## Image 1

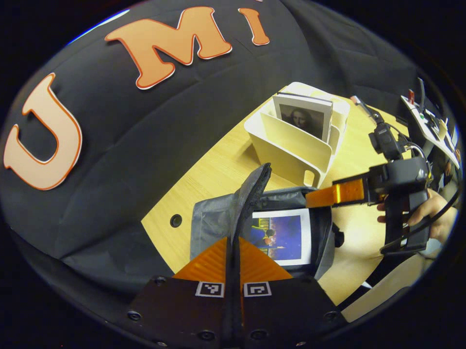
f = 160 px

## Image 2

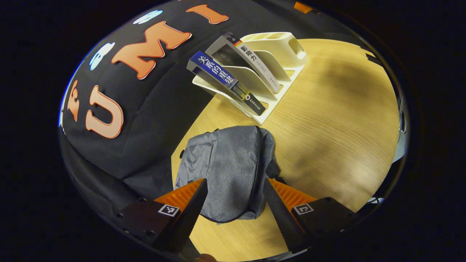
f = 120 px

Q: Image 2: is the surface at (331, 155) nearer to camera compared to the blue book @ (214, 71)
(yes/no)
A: Yes
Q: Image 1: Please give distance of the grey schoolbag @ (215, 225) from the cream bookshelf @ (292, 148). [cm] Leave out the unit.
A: 36.0
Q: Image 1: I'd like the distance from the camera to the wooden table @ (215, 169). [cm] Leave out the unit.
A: 60.2
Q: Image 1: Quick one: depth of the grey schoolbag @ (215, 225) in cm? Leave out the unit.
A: 43.3
